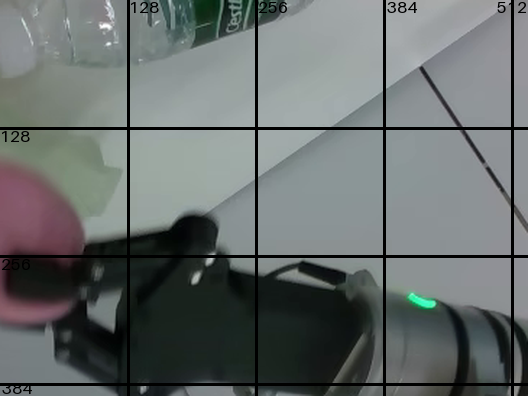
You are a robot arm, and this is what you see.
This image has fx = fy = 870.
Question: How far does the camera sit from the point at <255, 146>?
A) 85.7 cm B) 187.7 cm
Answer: A)

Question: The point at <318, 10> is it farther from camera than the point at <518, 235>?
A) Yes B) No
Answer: B)

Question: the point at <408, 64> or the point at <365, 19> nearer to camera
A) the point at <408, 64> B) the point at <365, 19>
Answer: B)

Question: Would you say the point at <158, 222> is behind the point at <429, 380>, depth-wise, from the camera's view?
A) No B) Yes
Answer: B)

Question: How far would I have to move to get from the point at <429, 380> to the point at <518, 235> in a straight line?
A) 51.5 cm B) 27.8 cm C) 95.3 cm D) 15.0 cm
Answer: A)

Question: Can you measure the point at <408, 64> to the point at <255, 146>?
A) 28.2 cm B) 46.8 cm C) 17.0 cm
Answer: C)

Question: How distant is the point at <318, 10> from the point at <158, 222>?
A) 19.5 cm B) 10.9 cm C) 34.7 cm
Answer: C)

